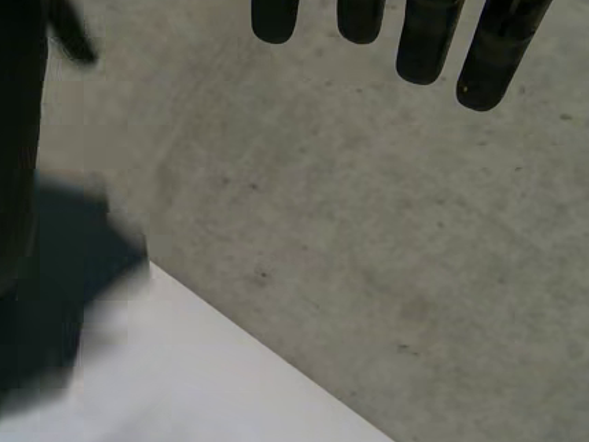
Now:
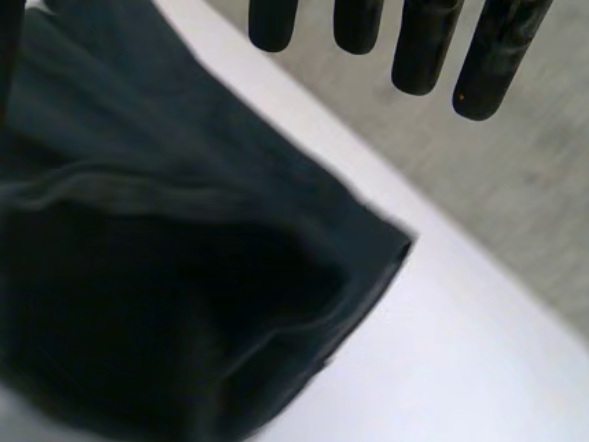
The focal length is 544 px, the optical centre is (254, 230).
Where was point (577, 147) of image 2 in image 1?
[436, 315]
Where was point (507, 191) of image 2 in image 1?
[383, 362]
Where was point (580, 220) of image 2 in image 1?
[452, 383]
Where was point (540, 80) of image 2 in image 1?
[393, 258]
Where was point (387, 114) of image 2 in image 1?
[262, 297]
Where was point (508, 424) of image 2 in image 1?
out of view
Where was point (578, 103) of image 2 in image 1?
[429, 276]
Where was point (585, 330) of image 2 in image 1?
out of view
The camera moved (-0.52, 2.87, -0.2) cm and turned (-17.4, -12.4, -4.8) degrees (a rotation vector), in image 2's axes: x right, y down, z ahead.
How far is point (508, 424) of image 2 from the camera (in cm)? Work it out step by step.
Same point in image 1: out of view, so can't triangulate
Depth ≈ 48.7 cm
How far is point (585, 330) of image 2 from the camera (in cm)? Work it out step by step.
Same point in image 1: out of view, so can't triangulate
Depth ≈ 68.2 cm
